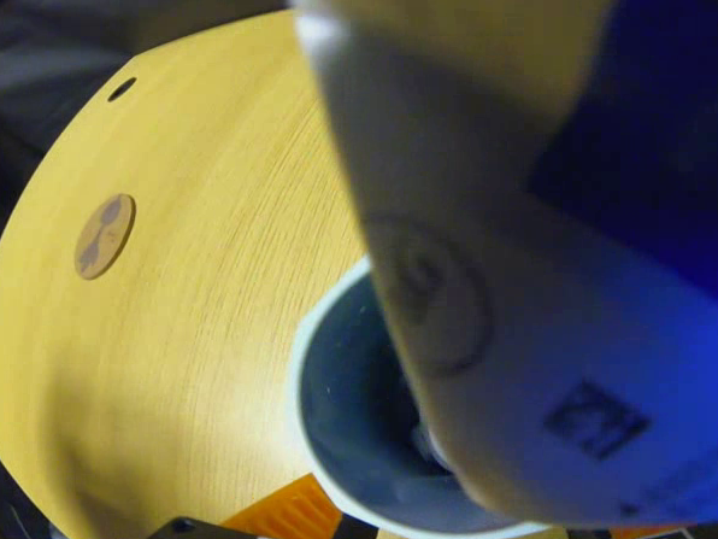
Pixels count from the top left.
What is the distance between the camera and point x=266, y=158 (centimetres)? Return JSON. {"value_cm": 27.2}
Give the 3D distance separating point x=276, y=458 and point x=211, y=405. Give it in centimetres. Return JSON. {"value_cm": 5.4}
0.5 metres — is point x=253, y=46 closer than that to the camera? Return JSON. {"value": true}
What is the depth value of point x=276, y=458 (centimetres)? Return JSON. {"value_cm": 18.4}
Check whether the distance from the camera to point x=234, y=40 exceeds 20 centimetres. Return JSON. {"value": true}
